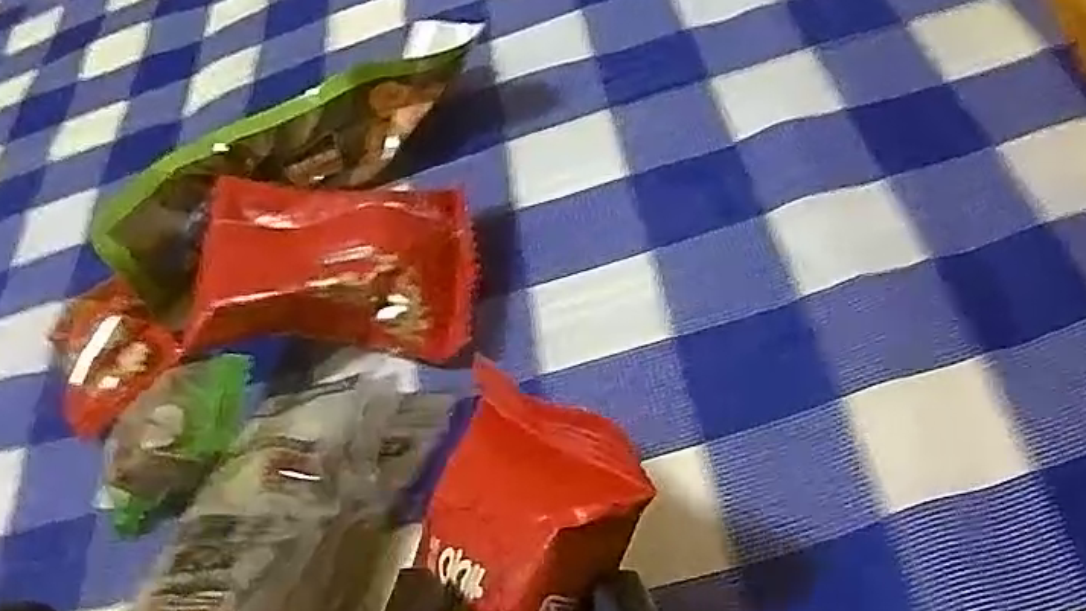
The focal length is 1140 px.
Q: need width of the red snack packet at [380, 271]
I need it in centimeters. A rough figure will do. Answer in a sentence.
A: The red snack packet at [380, 271] is roughly 4 cm across.
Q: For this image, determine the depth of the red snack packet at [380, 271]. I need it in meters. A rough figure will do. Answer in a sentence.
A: The red snack packet at [380, 271] lies at roughly 0.24 m from the camera.
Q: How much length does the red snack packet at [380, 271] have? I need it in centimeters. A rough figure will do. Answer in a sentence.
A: The estimated length of the red snack packet at [380, 271] is 6 cm.
